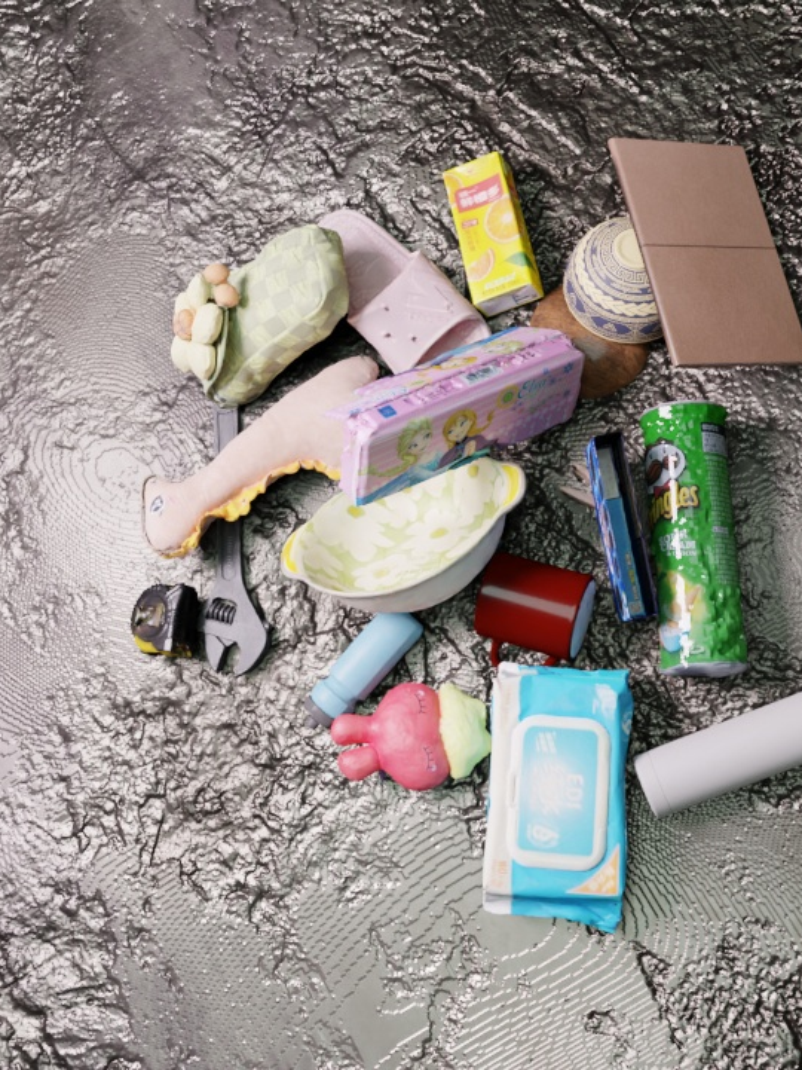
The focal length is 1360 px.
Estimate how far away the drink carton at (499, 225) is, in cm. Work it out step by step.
Opposite edges: (471, 160), (512, 309)
Real size across the view ≈ 13.9 cm
Size in the image = √((512 - 471)² + (309 - 160)²) = 155 px
Depth = focal length × real size / size in the image = 1360 × 13.9 / 155 = 122.0 cm
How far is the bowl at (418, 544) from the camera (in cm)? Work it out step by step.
Opposite edges: (280, 560), (523, 498)
Real size across the view ≈ 21.2 cm
Size in the image = √((523 - 280)² + (560 - 498)²) = 251 px
Depth = focal length × real size / size in the image = 1360 × 21.2 / 251 = 114.9 cm
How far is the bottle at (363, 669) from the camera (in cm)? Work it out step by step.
Opposite edges: (409, 613), (313, 721)
Real size across the view ≈ 12.5 cm
Size in the image = √((409 - 313)² + (721 - 613)²) = 144 px
Depth = focal length × real size / size in the image = 1360 × 12.5 / 144 = 118.1 cm
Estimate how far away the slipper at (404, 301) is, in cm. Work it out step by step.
Opposite edges: (327, 213), (442, 352)
Real size across the view ≈ 16.3 cm
Size in the image = √((442 - 327)² + (352 - 213)²) = 180 px
Depth = focal length × real size / size in the image = 1360 × 16.3 / 180 = 123.2 cm
